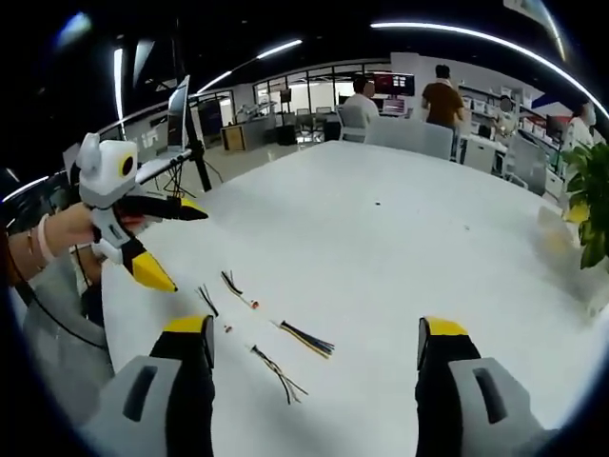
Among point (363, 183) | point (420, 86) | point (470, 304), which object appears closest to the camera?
point (470, 304)

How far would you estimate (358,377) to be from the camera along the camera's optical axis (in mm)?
157

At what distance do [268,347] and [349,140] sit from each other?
91.56 inches

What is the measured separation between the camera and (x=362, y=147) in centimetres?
88.4

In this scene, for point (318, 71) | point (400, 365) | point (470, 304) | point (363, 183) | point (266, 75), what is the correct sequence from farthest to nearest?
point (266, 75) → point (318, 71) → point (363, 183) → point (470, 304) → point (400, 365)

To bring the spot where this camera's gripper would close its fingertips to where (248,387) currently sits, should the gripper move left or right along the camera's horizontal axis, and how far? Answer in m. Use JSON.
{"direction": "left", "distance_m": 0.076}

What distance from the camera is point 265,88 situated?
538.1 cm

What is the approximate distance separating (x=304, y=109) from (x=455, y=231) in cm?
619.5

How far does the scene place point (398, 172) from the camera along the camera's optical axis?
58.2 centimetres

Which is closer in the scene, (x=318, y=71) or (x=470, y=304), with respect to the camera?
(x=470, y=304)

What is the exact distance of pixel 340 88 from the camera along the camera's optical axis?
14.925 feet

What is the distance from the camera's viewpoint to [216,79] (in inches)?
162.47

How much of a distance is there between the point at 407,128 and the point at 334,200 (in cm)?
69.3

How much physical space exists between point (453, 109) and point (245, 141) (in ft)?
14.403

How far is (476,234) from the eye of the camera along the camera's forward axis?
308 millimetres

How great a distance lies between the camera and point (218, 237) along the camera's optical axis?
1.217ft

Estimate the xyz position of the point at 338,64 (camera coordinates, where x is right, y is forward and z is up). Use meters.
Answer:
(0.750, 4.194, 4.745)

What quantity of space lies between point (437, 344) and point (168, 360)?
0.118 m

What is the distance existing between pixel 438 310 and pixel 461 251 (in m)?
0.142

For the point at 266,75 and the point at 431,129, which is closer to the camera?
the point at 431,129

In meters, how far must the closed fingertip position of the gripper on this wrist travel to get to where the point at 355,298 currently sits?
0.124

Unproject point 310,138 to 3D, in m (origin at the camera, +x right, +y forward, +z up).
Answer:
(-0.030, 4.708, 2.350)

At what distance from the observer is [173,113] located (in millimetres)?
507

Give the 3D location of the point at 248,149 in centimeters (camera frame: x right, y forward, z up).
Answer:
(-157.0, 453.7, 202.5)

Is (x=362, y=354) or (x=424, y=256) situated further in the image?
(x=424, y=256)

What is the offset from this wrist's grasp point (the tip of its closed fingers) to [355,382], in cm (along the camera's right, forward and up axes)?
(3.2, 2.6, -9.4)

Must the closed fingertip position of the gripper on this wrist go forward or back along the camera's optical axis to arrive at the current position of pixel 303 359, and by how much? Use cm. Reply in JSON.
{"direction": "forward", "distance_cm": 5.2}
